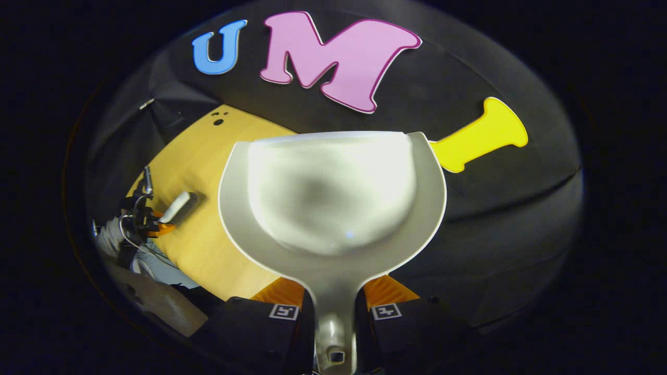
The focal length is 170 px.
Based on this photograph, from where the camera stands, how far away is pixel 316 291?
0.309ft

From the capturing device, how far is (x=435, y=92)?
0.21 metres

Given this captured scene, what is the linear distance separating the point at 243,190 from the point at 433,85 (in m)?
0.36

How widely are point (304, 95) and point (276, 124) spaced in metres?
0.26

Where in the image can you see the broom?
[177, 207]

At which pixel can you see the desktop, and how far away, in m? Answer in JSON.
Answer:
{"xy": [208, 171], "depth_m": 0.465}

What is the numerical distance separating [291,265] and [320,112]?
42.2 cm

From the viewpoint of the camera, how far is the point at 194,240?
1.212ft

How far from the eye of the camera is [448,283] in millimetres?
399

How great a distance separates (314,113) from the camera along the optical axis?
420 millimetres

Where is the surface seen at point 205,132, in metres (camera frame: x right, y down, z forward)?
(-0.531, -0.284, 0.509)

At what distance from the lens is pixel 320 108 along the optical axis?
391 mm

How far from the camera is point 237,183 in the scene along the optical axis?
15.2cm

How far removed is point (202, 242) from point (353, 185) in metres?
0.51

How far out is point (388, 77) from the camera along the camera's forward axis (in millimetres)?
232

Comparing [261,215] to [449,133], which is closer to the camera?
[261,215]

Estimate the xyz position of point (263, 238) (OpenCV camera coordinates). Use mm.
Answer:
(-64, 50, 142)

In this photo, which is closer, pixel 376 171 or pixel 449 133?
pixel 376 171

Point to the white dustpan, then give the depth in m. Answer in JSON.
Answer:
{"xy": [334, 197], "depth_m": 0.162}

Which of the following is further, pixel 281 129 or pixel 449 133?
pixel 281 129
